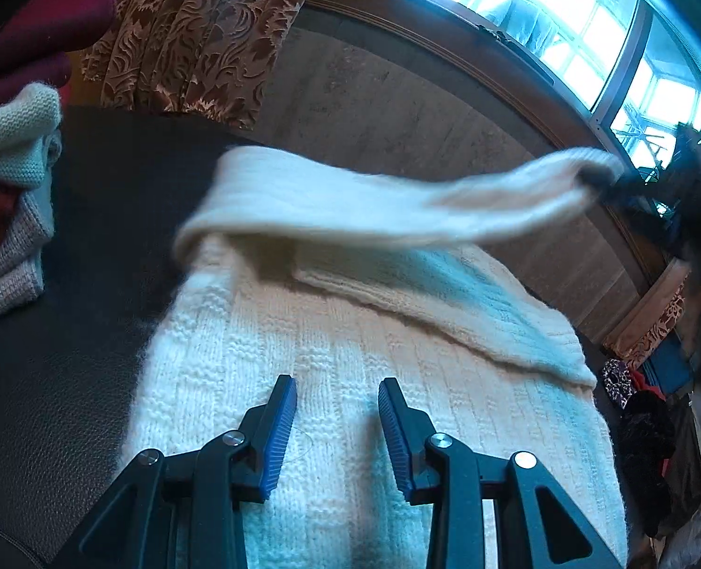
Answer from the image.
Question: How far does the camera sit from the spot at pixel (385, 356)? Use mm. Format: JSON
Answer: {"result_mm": 160}

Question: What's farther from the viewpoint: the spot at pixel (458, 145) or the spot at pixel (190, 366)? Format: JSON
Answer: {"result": "spot at pixel (458, 145)"}

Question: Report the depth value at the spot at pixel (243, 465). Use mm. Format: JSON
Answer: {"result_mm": 67}

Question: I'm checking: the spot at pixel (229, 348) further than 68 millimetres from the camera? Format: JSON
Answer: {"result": true}

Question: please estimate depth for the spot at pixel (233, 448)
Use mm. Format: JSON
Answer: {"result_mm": 70}

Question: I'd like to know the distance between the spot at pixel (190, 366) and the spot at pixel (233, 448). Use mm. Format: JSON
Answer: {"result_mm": 54}

